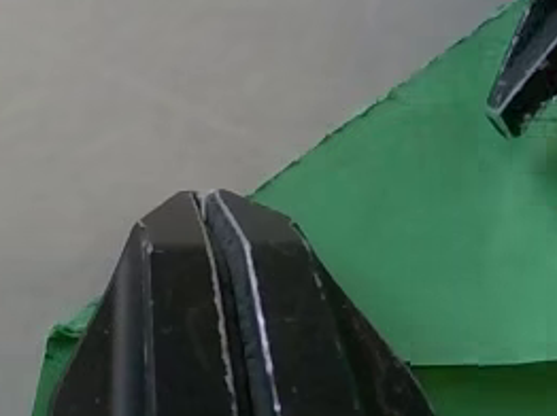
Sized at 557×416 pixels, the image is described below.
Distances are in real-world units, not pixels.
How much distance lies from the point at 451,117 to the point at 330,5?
24mm

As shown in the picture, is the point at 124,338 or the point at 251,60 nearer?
the point at 124,338

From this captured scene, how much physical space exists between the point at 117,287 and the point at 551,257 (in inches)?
1.94

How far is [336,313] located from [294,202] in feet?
0.116

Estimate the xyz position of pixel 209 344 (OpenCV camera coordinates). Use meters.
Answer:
(-0.006, 0.011, 0.066)

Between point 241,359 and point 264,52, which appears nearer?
point 241,359

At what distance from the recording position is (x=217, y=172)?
0.351ft

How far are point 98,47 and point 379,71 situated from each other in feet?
0.124

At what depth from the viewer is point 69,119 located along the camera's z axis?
0.351 feet

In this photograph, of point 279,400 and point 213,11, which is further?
point 213,11

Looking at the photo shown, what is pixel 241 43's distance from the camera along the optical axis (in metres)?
0.114

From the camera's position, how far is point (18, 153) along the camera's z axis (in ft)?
0.341

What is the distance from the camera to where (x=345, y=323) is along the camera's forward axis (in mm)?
71

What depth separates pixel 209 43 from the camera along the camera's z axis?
4.48 inches

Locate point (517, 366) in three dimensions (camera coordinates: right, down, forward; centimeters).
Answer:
(2.5, 1.6, 9.4)

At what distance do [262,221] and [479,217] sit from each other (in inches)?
1.19

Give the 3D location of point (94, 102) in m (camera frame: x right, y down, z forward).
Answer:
(-0.024, -0.014, 0.108)

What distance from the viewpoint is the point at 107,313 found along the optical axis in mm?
72

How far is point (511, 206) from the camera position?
0.330ft

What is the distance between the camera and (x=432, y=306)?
97 mm

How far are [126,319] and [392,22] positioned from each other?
65mm
